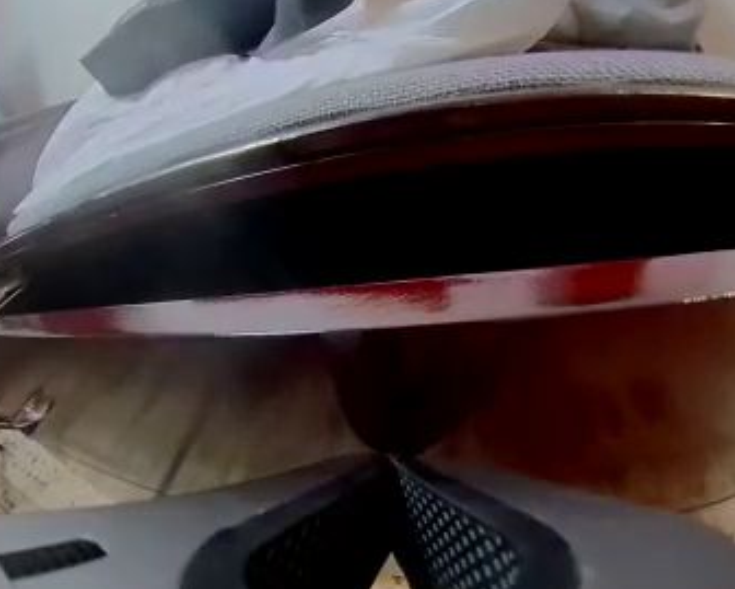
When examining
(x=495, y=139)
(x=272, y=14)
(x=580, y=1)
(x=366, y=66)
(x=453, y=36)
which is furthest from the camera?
(x=272, y=14)

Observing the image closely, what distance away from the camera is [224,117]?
0.243m

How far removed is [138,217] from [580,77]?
266mm

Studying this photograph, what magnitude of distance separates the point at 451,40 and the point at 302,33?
0.130 meters

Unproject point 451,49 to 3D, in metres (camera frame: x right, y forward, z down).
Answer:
(0.059, 0.199, -0.176)

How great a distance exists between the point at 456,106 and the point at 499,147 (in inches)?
1.08

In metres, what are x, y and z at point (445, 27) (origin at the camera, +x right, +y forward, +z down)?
(0.053, 0.190, -0.189)

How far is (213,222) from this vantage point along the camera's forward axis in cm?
18.4

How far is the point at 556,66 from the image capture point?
13.6 centimetres

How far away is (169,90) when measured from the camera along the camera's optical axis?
33.5 centimetres

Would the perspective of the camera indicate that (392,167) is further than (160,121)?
No

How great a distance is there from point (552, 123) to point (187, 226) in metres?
0.207

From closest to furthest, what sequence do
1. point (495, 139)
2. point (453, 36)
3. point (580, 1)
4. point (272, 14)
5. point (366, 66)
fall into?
point (495, 139) → point (453, 36) → point (366, 66) → point (580, 1) → point (272, 14)

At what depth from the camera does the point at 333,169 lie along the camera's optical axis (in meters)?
0.155

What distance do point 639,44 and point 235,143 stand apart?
44.4 centimetres

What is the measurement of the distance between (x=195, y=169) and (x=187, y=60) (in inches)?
13.12

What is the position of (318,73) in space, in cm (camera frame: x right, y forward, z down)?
(-4.0, 22.7, -17.1)

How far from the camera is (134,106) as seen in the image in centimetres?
35.3

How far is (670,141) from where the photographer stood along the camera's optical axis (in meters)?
0.113

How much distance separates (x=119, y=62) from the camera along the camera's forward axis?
323 mm

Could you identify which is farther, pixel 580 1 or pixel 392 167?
pixel 580 1

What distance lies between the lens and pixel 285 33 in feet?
0.798

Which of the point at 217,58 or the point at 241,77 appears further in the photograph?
the point at 217,58
